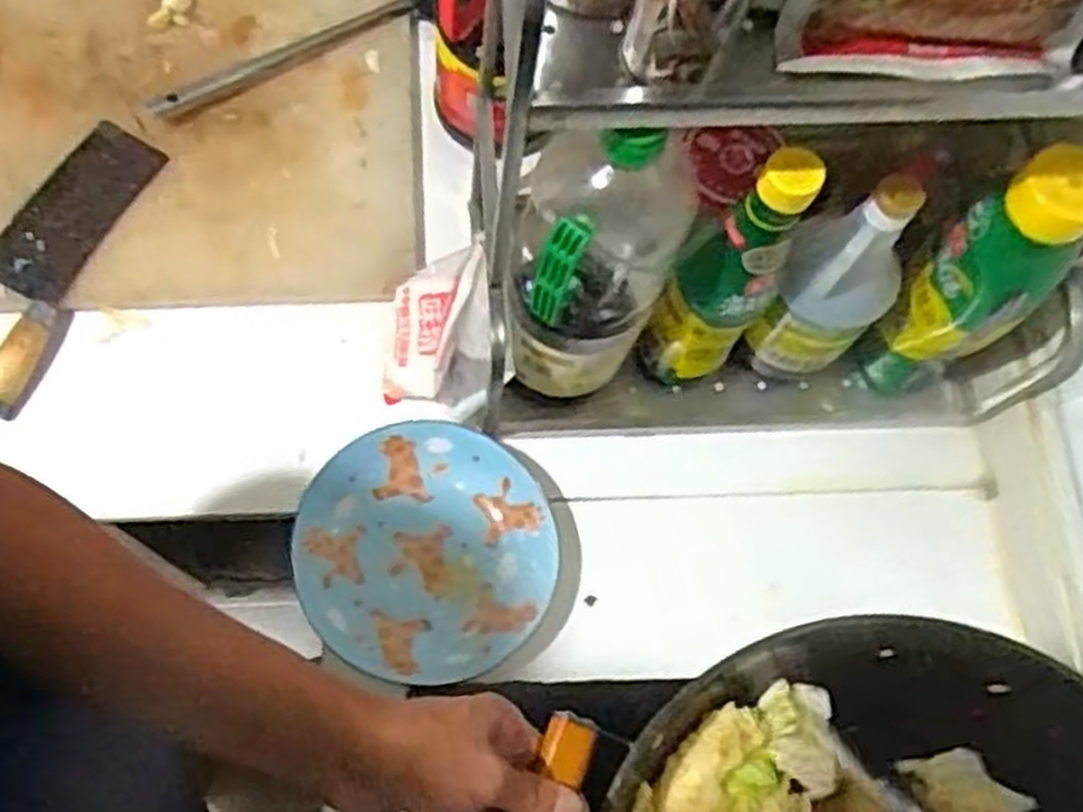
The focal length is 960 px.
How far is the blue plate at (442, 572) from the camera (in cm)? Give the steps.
Edge pixels: (426, 419), (426, 691)
Physical size ≈ 21.1 cm
Apparent size = 691 - 419 = 272 px
Distance from the camera = focal length × physical size / apparent size = 960 × 21.1 / 272 = 74.5 cm
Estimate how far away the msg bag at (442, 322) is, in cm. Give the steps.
Edge pixels: (462, 250), (462, 418)
Physical size ≈ 12.7 cm
Apparent size = 418 - 250 = 168 px
Distance from the camera = focal length × physical size / apparent size = 960 × 12.7 / 168 = 72.6 cm
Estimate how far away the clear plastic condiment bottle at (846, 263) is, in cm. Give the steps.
Edge pixels: (898, 174), (786, 382)
Physical size ≈ 17.2 cm
Apparent size = √((898 - 786)² + (382 - 174)²) = 236 px
Distance from the camera = focal length × physical size / apparent size = 960 × 17.2 / 236 = 70.0 cm
